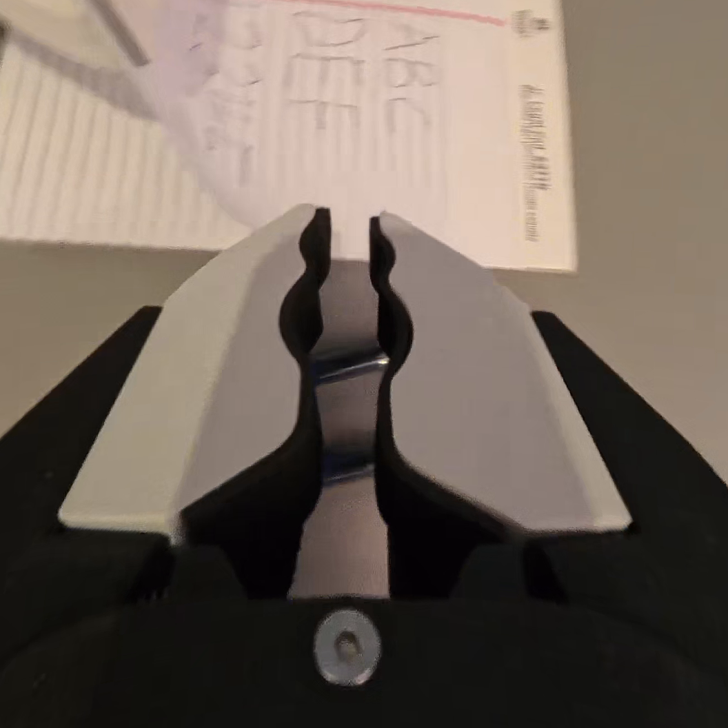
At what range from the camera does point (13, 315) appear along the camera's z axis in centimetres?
17.3

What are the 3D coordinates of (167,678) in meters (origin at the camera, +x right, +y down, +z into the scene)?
(-0.016, 0.025, 0.052)

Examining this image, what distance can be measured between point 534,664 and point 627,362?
0.167m

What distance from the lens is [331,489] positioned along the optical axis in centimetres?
18.3

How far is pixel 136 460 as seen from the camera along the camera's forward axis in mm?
71

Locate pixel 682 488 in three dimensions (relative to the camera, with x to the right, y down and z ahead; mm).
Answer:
(38, 14, 72)

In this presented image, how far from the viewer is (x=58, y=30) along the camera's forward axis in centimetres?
11.9

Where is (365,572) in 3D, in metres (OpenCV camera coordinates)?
(0.000, 0.059, 0.184)

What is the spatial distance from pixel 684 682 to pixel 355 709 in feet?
0.091

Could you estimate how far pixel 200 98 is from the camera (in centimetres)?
18.3

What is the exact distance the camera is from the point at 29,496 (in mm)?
67

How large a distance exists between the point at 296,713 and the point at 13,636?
0.093 ft

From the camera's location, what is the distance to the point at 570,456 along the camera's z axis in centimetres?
7.4

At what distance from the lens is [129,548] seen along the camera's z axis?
0.210 feet

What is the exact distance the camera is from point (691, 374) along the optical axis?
0.203 meters
